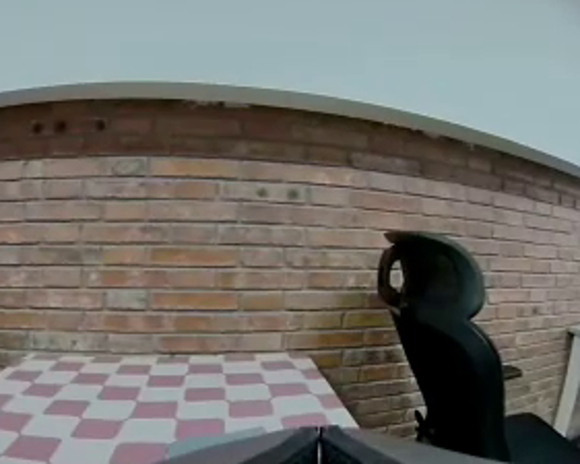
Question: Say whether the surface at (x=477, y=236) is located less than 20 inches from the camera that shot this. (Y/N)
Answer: N

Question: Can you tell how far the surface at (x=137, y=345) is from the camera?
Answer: ~30.2 inches

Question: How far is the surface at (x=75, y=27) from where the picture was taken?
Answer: ~25.5 inches

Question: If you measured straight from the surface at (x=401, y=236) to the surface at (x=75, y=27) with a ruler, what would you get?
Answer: ~36.2 inches

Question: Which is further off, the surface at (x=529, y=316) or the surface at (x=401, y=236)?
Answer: The surface at (x=529, y=316)

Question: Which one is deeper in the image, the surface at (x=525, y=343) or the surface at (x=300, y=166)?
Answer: The surface at (x=525, y=343)

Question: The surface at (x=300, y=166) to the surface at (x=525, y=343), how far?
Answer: ~44.0 inches

